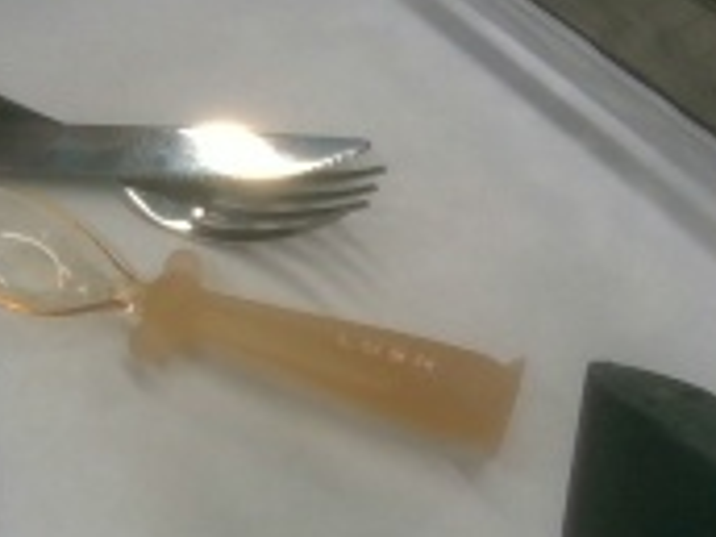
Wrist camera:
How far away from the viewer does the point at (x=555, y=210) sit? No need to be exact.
22 cm

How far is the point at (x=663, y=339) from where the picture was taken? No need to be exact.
21 cm

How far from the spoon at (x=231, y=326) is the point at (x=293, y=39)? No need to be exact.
10 cm

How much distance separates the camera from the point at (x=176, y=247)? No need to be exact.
21 cm

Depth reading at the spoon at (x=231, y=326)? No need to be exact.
19 cm

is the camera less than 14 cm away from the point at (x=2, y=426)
No

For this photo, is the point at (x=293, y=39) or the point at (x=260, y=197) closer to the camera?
The point at (x=260, y=197)

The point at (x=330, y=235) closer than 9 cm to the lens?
No

